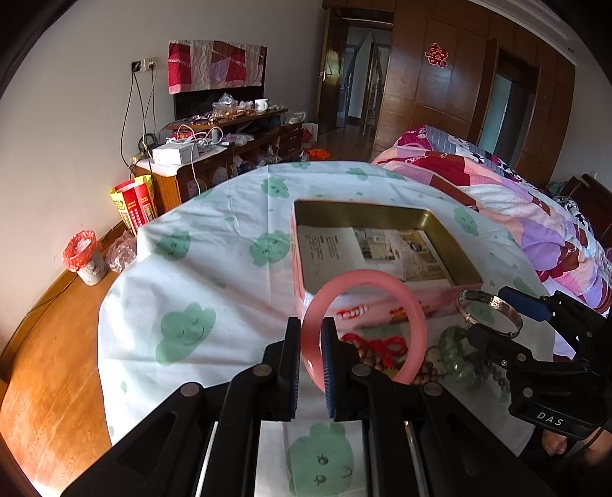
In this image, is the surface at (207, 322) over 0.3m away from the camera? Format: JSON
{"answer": false}

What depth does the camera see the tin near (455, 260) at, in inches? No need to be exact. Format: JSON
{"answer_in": 10}

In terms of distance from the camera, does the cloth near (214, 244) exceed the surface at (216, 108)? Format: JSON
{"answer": false}

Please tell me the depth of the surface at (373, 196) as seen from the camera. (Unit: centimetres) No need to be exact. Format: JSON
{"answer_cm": 40}

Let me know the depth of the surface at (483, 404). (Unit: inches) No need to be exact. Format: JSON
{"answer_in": 5}

